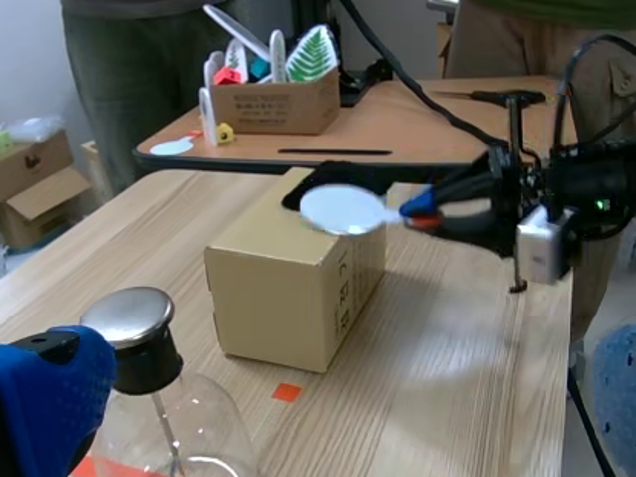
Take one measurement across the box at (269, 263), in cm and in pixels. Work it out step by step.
True size: about 13.9 cm
Opposite edges: (220, 234), (356, 315)
Apparent size = sqrt((356 - 220)^2 + (315 - 234)^2) = 158 px
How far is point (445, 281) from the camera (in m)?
0.594
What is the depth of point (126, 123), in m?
1.292
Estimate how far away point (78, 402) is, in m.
0.102
